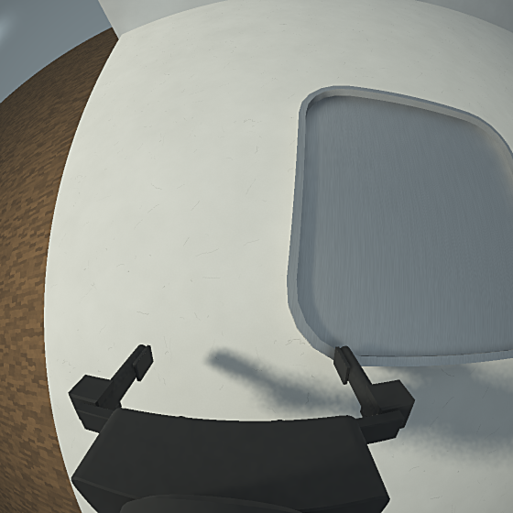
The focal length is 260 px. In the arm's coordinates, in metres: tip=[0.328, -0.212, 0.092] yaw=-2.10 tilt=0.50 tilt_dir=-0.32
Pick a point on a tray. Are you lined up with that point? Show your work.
Tray: at (400, 231)
Going straight down, the gripper lands at: (247, 355)
Offset right in the image: about 0.115 m
Offset up in the image: about 0.082 m
Image right, in the arm's axes = (cos(yaw), sin(yaw)) = (cos(-2.10), sin(-2.10)) = (-0.505, -0.863)
Image up, in the arm's axes = (-sin(yaw), cos(yaw)) = (0.863, -0.505)
Move = offset right * image right + offset up * image up = 0.115 * (-0.505, -0.863) + 0.082 * (0.863, -0.505) = (0.013, -0.141) m
New position = tip + move = (0.328, -0.212) + (0.013, -0.141) = (0.341, -0.353) m
Distance to move = sqrt(0.013^2 + (-0.141)^2) = 0.142 m
Lined up (within 0.02 m)? 0.142 >= 0.02, so no
